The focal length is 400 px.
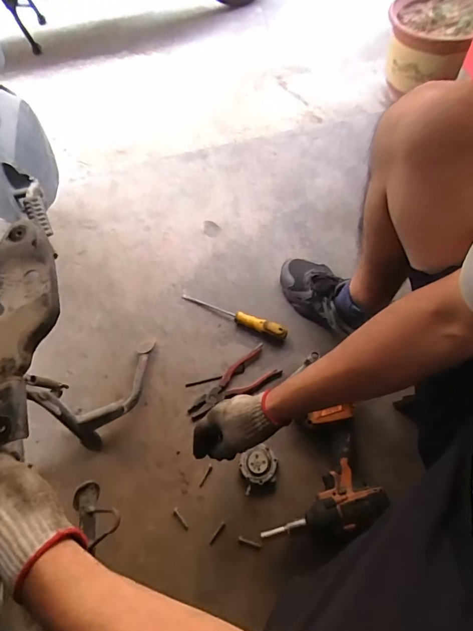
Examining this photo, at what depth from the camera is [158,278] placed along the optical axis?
0.928m

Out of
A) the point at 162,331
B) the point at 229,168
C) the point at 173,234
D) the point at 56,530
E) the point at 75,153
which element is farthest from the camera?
the point at 75,153

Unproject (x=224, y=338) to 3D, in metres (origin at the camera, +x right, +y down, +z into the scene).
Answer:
(-0.026, 0.050, 0.847)

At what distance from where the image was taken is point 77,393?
0.817 meters

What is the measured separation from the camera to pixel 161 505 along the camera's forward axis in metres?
0.705

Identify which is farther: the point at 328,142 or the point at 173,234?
the point at 328,142

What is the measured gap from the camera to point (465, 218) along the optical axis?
41.6 cm

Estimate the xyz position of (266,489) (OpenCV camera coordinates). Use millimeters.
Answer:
(53, 307, 700)

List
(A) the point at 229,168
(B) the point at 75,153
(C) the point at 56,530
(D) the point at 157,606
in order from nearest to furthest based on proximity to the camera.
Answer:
1. (D) the point at 157,606
2. (C) the point at 56,530
3. (A) the point at 229,168
4. (B) the point at 75,153

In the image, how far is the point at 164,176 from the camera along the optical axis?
3.586 feet

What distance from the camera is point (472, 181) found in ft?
1.304

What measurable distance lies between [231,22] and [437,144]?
2473 millimetres

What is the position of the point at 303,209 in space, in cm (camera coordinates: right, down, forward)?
(16.9, -26.7, 99.7)

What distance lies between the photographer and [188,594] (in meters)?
0.641

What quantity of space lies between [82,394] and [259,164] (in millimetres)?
750

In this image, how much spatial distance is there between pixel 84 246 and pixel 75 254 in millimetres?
30

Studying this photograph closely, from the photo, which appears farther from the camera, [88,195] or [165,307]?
[88,195]

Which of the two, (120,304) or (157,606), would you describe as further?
(120,304)

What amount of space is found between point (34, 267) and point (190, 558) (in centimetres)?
53.4

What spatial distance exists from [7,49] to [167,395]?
2.311 meters

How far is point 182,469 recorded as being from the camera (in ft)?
2.417

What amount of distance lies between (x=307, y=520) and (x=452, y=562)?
32.4 cm

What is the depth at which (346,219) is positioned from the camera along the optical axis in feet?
3.204
